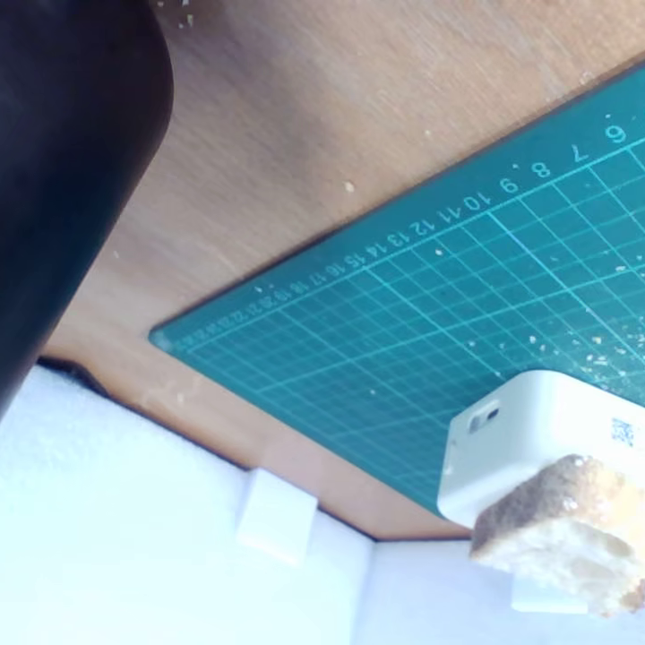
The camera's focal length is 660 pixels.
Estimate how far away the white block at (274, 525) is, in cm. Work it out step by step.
True span ≈ 6.5 cm
Endpoints: (268, 552), (285, 481)
Span in pixels = √((285 - 268)² + (552 - 481)²) = 73 px
Depth = focal length × true span / span in pixels = 660 × 6.5 / 73 = 58.8 cm
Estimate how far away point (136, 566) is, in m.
0.533
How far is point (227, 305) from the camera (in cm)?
39.5
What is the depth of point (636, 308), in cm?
29.9
